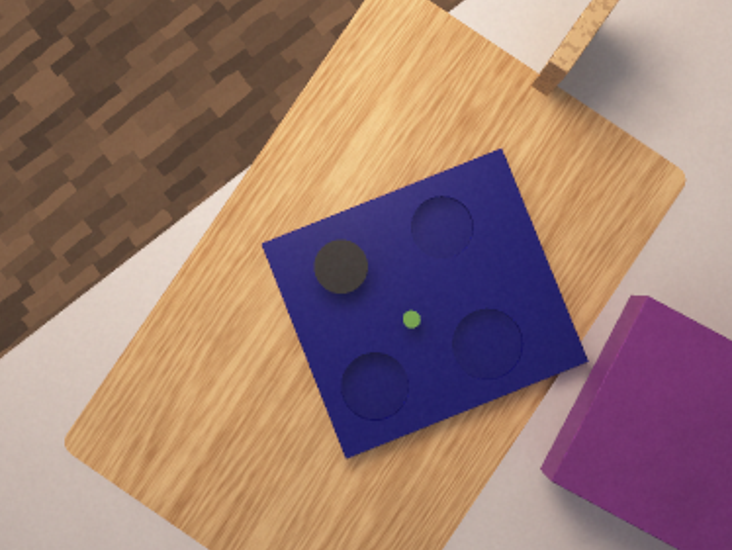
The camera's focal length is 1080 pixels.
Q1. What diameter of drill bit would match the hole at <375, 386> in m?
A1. 0.050

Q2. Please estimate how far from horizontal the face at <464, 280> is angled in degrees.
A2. 0

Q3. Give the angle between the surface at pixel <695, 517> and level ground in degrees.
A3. 0

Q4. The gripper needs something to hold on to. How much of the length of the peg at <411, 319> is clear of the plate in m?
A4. 0.012

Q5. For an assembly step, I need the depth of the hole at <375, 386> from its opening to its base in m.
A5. 0.009

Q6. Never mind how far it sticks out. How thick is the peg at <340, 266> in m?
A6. 0.039

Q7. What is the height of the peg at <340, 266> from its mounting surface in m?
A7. 0.012

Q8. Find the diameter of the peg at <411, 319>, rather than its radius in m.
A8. 0.012

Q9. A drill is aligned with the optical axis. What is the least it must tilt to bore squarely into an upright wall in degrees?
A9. 89

